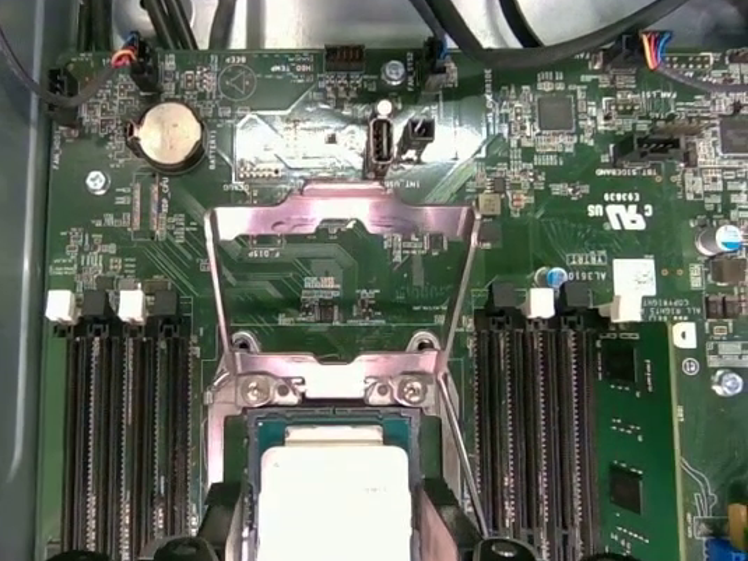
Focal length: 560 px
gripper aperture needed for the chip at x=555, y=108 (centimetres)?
Somewhere near 1.2 centimetres.
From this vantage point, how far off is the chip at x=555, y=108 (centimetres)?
Looks like 17.7 centimetres.
